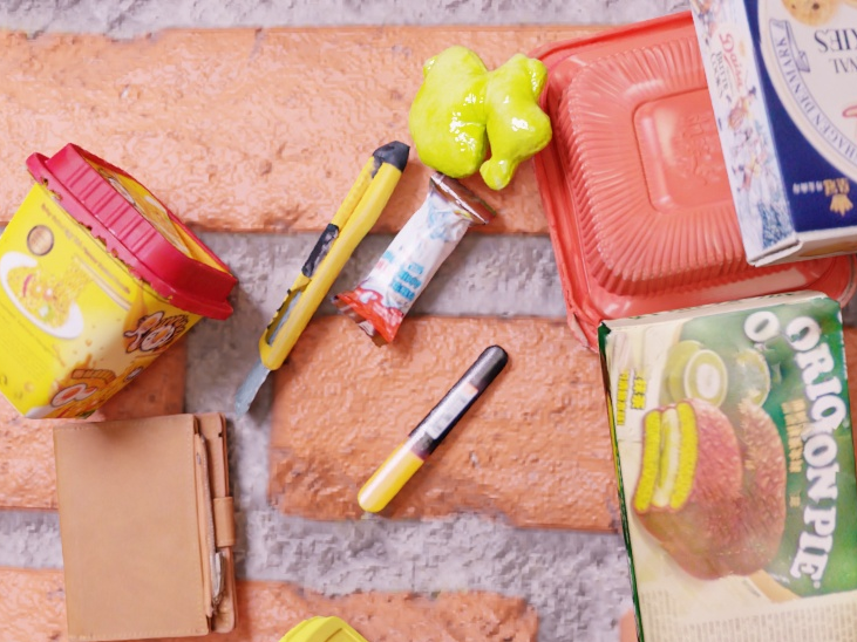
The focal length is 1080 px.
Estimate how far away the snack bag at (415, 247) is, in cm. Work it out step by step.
Opposite edges: (470, 188), (358, 325)
Real size ~ 10.2 cm
Apparent size = sqrt((470 - 358)**2 + (325 - 188)**2) = 177 px
Depth = focal length * real size / apparent size = 1080 * 10.2 / 177 = 62.2 cm
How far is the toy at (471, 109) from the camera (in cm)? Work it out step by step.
Opposite edges: (460, 46), (460, 178)
Real size ~ 7.4 cm
Apparent size = 178 - 46 = 132 px
Depth = focal length * real size / apparent size = 1080 * 7.4 / 132 = 60.5 cm
